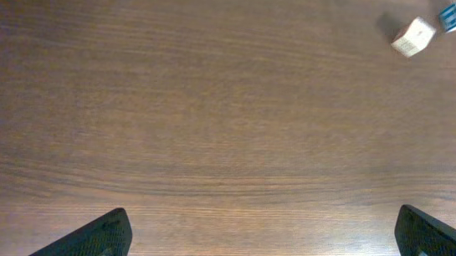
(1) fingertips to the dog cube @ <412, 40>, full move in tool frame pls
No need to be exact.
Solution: 18 cm right, 2 cm up and 28 cm forward.
